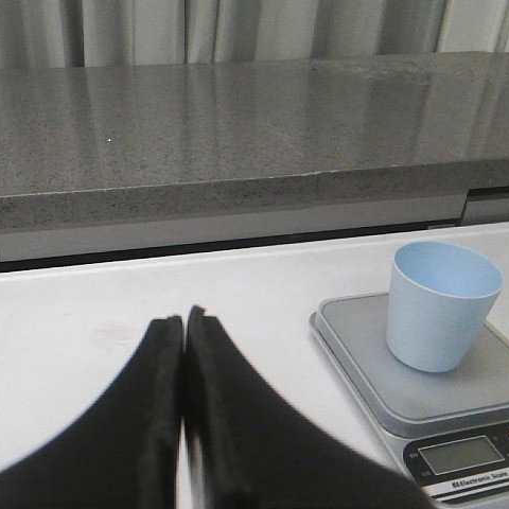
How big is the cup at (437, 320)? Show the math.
Physical span: about 10.1 cm
Opposite edges: (428, 371), (453, 244)
Span in the image = sqrt((453 - 428)^2 + (371 - 244)^2) = 129 px
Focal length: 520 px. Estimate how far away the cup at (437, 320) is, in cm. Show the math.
Depth = focal length * physical span / span in the image = 520 * 10.1 / 129 = 40.7 cm
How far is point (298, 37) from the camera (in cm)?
118.9
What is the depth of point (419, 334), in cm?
39.0
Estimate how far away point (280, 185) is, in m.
0.602
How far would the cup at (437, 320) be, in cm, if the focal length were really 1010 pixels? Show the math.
Depth = focal length * physical span / span in the image = 1010 * 10.1 / 129 = 79.1 cm
